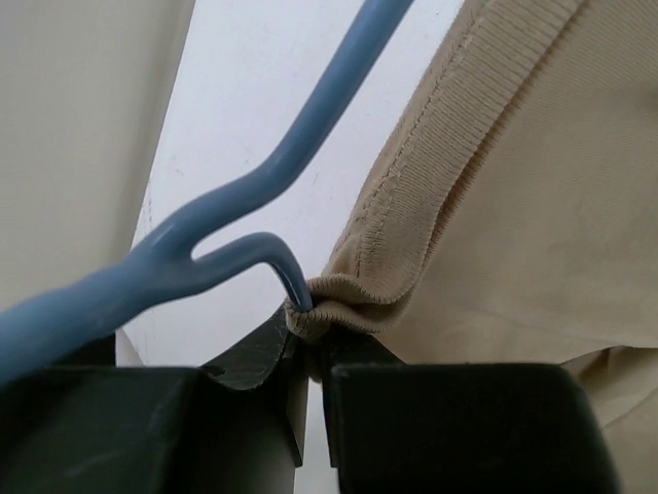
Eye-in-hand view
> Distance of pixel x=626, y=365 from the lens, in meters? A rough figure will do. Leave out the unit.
0.20
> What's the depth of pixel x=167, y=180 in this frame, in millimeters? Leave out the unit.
525
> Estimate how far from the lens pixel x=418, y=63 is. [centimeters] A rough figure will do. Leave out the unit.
29
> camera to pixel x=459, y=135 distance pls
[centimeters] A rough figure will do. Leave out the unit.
9
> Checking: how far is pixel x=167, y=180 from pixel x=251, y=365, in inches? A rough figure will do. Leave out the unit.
20
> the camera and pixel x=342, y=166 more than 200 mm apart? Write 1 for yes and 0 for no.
1
